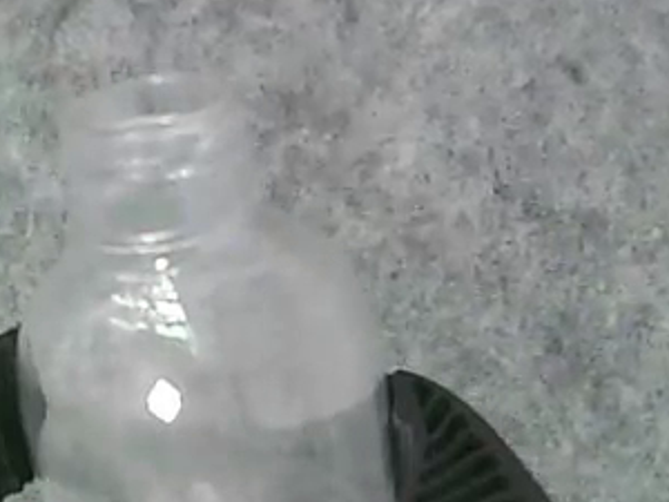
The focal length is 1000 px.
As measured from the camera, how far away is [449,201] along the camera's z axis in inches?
7.35

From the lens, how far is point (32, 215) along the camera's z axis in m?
0.164

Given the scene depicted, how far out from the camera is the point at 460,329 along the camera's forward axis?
0.186 m

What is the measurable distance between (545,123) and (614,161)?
15 millimetres

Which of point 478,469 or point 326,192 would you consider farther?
point 326,192

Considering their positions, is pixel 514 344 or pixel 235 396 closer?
pixel 235 396

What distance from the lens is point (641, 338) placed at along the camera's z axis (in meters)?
0.196

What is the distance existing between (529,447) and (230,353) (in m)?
0.080

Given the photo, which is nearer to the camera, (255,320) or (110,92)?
(255,320)

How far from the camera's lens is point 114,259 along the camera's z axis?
0.130 m

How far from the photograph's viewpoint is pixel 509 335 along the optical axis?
18.8 centimetres

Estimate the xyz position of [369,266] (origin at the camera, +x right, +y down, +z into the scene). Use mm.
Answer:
(6, 3, 181)

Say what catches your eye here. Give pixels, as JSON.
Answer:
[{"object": "clear bottle", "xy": [172, 273]}]

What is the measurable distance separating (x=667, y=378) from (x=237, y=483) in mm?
100

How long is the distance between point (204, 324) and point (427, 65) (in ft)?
0.265

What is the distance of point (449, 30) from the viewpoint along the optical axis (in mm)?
189

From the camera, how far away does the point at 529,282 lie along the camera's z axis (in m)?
0.190

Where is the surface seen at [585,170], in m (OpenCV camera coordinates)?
(0.046, -0.015, 0.195)
